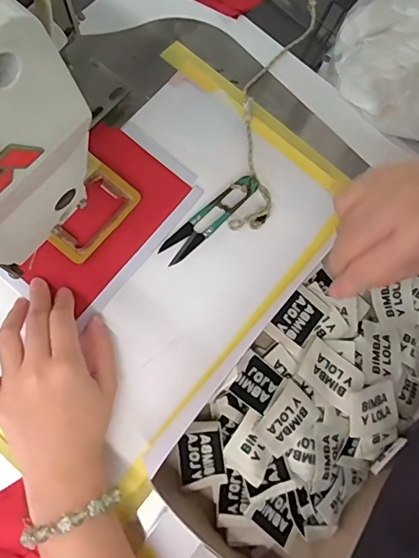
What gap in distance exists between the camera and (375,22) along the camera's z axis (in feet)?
1.168

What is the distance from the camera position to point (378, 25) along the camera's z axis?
0.358m

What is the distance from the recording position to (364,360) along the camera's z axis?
372 millimetres

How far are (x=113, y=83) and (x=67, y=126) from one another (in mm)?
213

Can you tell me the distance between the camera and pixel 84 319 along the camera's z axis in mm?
368

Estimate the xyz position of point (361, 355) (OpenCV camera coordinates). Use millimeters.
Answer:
(122, 60, 373)

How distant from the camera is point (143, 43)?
404 mm

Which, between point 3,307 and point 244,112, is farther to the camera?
point 244,112

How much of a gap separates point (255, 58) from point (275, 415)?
0.322m

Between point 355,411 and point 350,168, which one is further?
point 350,168

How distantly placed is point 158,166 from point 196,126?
0.053 metres

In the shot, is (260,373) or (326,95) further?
(326,95)

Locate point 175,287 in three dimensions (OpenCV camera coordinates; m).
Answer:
(-0.029, 0.006, 0.384)

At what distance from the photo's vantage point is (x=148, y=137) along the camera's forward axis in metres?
0.397

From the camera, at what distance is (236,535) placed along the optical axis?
0.353m

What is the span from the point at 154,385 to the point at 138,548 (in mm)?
112

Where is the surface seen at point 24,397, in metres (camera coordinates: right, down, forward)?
(-0.125, 0.079, 0.315)

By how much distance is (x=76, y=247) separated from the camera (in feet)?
1.239

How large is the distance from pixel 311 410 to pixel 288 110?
26.5cm

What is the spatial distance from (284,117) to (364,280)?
201mm

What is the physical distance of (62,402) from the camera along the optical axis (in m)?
0.316
